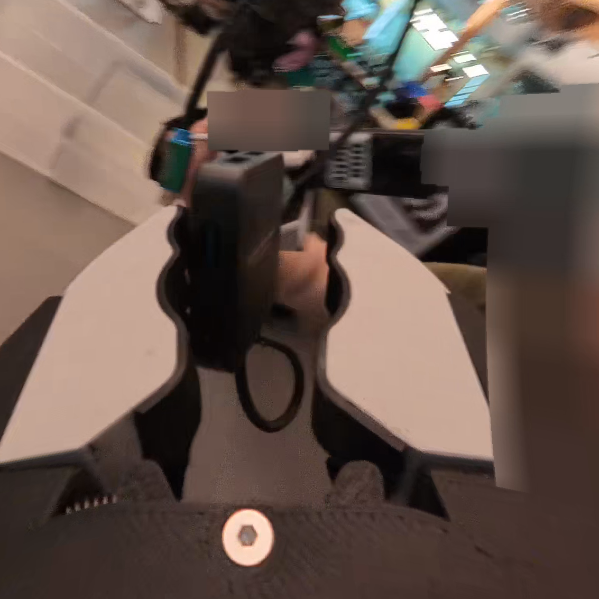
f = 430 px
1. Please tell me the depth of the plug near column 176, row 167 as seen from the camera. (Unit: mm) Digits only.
209
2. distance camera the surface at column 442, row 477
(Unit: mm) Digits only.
67
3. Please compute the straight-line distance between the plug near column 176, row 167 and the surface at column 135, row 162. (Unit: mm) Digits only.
245
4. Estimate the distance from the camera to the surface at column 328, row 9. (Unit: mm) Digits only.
2023
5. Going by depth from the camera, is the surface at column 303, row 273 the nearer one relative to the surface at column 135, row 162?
Nope.
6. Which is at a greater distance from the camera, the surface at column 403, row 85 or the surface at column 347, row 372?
surface at column 403, row 85
